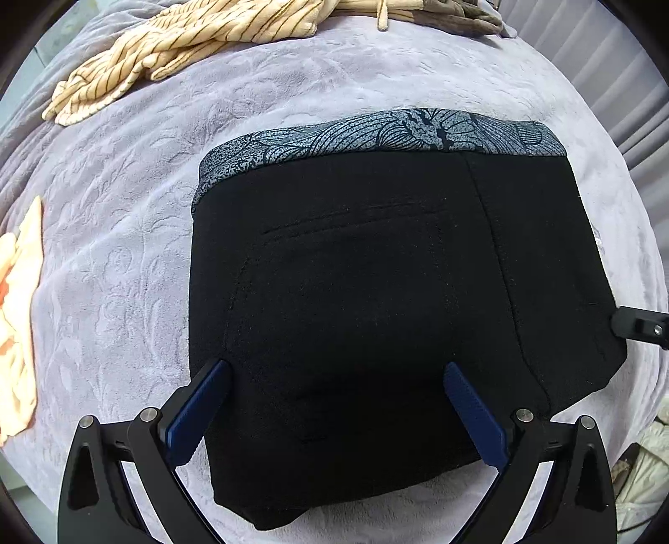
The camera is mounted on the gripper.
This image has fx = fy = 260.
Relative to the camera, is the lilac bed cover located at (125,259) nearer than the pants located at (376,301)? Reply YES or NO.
NO.
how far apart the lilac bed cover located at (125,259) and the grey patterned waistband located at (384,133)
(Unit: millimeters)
196 mm.
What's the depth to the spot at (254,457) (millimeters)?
87 mm.
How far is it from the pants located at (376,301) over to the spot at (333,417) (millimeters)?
49 mm.
